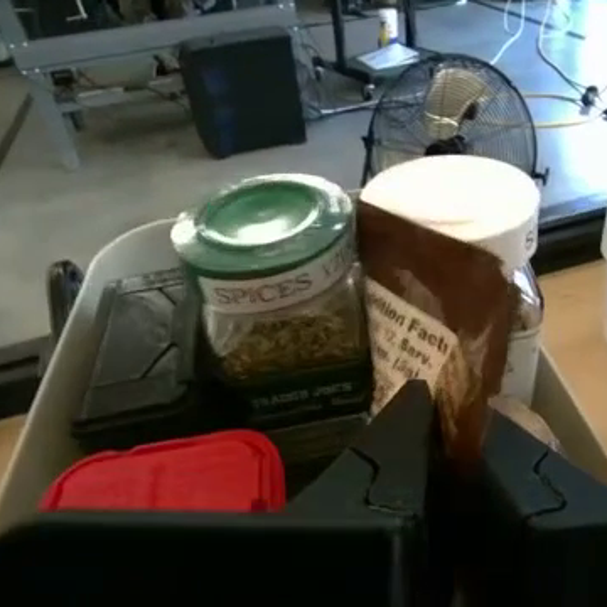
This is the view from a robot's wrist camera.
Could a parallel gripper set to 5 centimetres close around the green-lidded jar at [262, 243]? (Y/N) Y
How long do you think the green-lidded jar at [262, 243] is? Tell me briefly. Looks like 6.5 centimetres.
